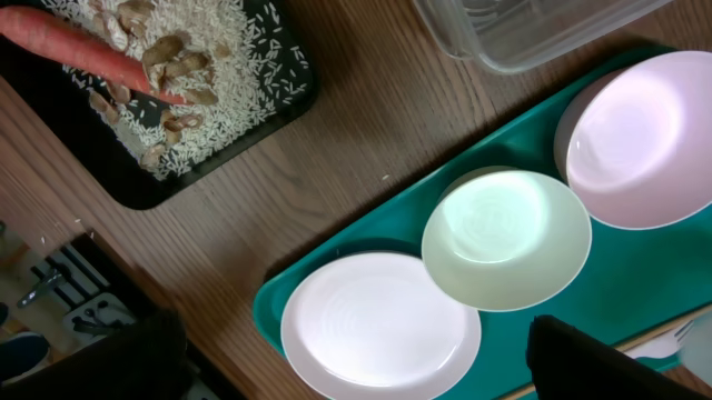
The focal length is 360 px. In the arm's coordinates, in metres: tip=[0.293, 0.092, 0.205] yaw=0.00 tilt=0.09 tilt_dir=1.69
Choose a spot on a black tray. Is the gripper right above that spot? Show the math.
Black tray: pixel (33, 73)
Going straight down, the gripper lands at: (359, 147)
Offset right in the picture ~ -0.248 m
Offset up in the picture ~ 0.054 m
Picture right, in the arm's axes = (cos(yaw), sin(yaw)) = (cos(0.00), sin(0.00)) = (1.000, 0.000)
Picture up, in the arm's axes = (-sin(yaw), cos(yaw)) = (0.000, 1.000)
Move = offset right * picture right + offset up * picture up = -0.248 * (1.000, 0.000) + 0.054 * (0.000, 1.000) = (-0.248, 0.054) m
Goal = tip + move = (0.293, 0.092) + (-0.248, 0.054) = (0.045, 0.146) m
Length of the move = sqrt((-0.248)**2 + 0.054**2) = 0.254 m
Lined up (within 0.02 m)? 0.254 >= 0.02, so no
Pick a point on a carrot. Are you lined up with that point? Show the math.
Carrot: pixel (38, 31)
Going straight down, the gripper lands at: (359, 147)
Offset right in the picture ~ -0.223 m
Offset up in the picture ~ 0.082 m
Picture right, in the arm's axes = (cos(yaw), sin(yaw)) = (cos(0.00), sin(0.00)) = (1.000, 0.000)
Picture up, in the arm's axes = (-sin(yaw), cos(yaw)) = (0.000, 1.000)
Move = offset right * picture right + offset up * picture up = -0.223 * (1.000, 0.000) + 0.082 * (0.000, 1.000) = (-0.223, 0.082) m
Goal = tip + move = (0.293, 0.092) + (-0.223, 0.082) = (0.070, 0.174) m
Length of the move = sqrt((-0.223)**2 + 0.082**2) = 0.238 m
Lined up (within 0.02 m)? 0.238 >= 0.02, so no
